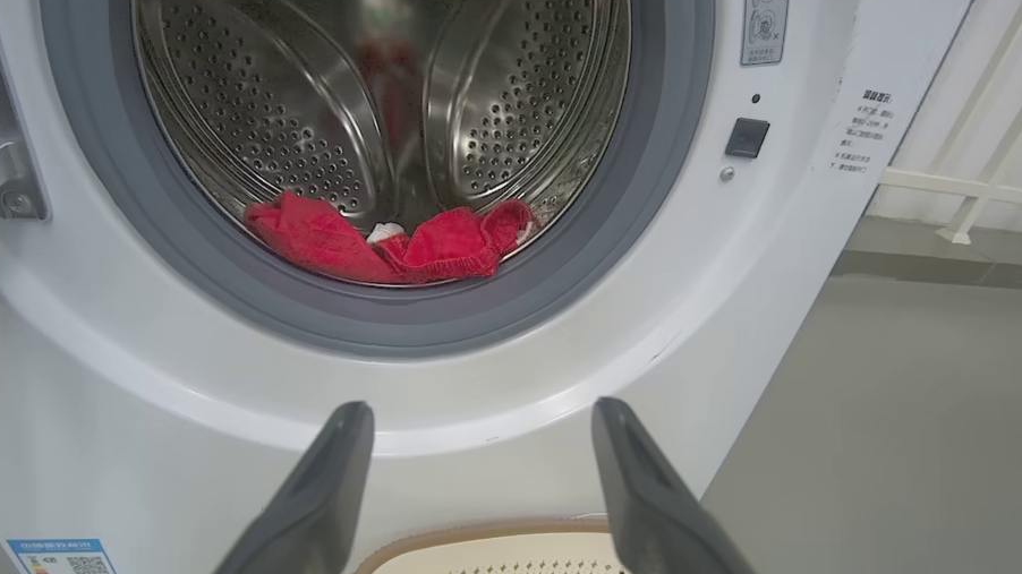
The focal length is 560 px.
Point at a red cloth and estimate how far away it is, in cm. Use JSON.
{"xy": [458, 246], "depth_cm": 42.5}
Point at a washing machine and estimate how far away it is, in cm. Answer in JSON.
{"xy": [44, 96], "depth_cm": 26.1}
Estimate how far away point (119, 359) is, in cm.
34.6
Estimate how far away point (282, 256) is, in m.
0.404
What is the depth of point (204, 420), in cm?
37.6
